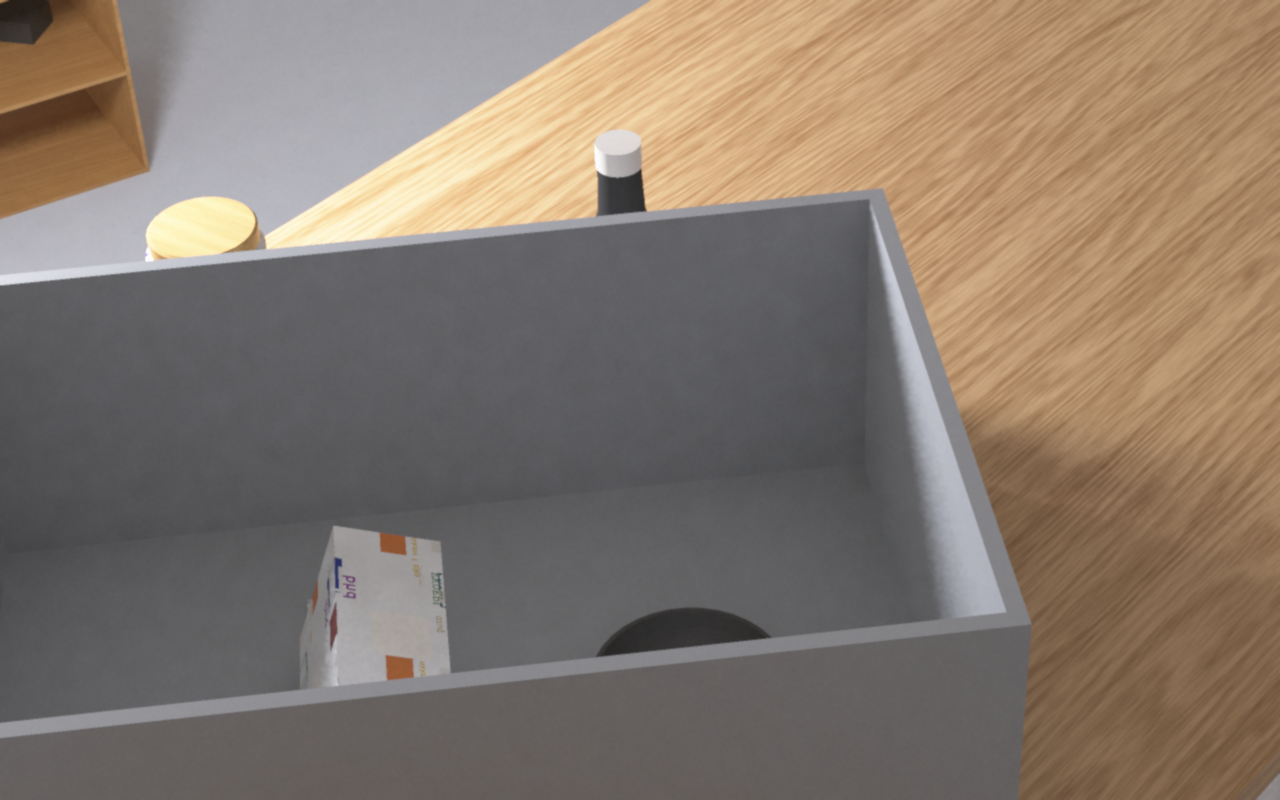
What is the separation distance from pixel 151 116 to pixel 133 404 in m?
1.941

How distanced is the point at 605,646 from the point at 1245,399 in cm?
51.6

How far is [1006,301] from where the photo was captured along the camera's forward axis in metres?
1.854

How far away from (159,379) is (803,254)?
418 mm

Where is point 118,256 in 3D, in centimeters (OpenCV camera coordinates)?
(-66.8, -18.4, 321.8)

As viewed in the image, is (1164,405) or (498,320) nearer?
(498,320)

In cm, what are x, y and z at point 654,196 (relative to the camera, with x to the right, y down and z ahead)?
(1.1, -16.0, 198.0)

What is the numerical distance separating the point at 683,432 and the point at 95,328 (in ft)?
1.280

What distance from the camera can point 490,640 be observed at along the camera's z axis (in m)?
1.593

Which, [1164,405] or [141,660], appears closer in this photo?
[141,660]

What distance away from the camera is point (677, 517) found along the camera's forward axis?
5.501ft

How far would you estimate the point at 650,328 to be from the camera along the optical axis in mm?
1620

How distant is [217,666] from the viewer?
1.584 metres

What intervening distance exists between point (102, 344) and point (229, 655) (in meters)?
0.212

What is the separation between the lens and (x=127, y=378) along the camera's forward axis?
5.242ft

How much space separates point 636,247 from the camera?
1580 mm

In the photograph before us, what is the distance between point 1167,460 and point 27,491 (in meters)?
0.762

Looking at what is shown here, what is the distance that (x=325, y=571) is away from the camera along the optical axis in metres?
1.514

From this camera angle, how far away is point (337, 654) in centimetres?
142.7

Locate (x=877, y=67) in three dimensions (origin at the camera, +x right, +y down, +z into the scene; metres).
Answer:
(0.200, -0.280, 2.116)
